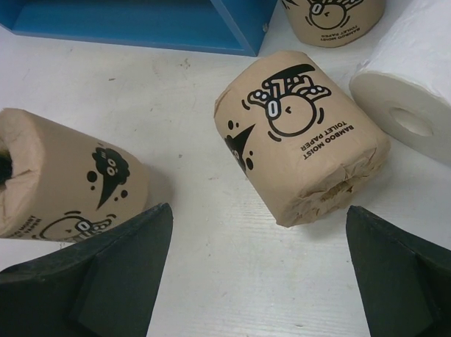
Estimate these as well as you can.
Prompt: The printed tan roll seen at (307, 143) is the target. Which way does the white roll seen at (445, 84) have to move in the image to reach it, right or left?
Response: left

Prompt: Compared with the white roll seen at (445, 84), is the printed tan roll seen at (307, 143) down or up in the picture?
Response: down

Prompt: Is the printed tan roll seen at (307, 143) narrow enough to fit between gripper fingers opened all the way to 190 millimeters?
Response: Yes.

